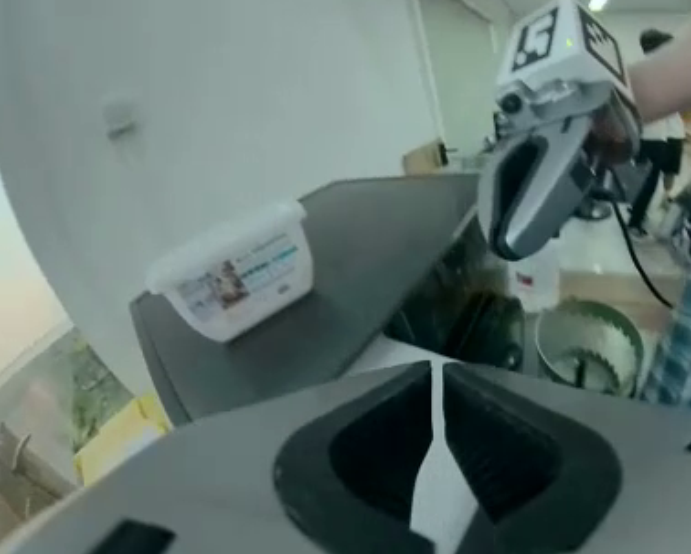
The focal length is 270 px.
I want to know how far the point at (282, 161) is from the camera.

42.3 inches

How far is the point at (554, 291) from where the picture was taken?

38.6 inches

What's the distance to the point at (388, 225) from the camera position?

16.4 inches

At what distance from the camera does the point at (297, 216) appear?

11.2 inches

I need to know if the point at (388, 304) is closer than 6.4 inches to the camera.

Nope

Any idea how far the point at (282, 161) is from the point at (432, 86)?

56.3 inches

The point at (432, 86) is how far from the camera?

66.2 inches

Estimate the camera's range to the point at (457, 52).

79.8 inches

